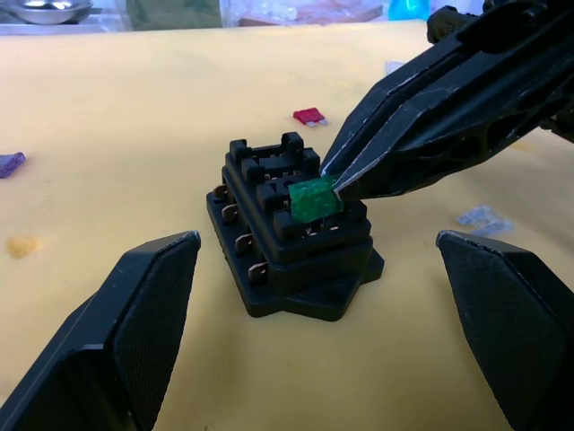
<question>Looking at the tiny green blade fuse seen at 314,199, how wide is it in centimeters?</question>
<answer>1.3 cm</answer>
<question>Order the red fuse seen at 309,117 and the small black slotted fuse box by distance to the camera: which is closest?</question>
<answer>the small black slotted fuse box</answer>
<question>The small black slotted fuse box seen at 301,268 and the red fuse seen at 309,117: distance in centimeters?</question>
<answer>15.2 cm</answer>
